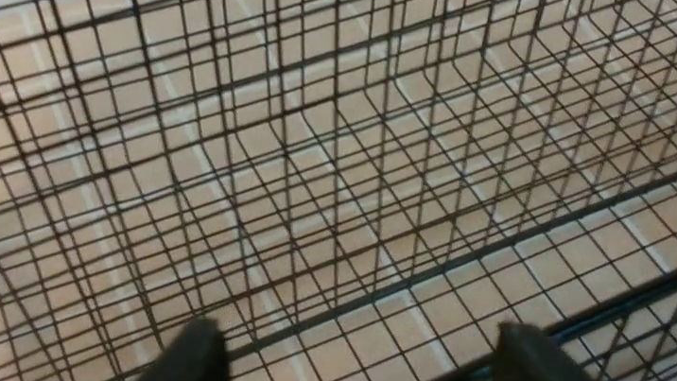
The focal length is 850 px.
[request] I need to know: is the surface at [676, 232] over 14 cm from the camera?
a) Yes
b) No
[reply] a)
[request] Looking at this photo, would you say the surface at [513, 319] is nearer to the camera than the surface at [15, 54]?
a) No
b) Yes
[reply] b)
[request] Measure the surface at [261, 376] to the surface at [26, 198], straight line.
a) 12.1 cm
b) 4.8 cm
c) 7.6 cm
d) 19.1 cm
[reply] a)
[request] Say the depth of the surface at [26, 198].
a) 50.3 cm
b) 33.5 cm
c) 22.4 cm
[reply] b)
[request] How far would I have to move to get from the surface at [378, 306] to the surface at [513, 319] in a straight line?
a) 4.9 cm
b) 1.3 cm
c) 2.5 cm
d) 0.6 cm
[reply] a)
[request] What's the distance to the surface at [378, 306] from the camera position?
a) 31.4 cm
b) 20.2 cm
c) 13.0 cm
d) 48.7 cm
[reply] a)
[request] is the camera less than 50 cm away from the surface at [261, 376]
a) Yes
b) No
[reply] a)
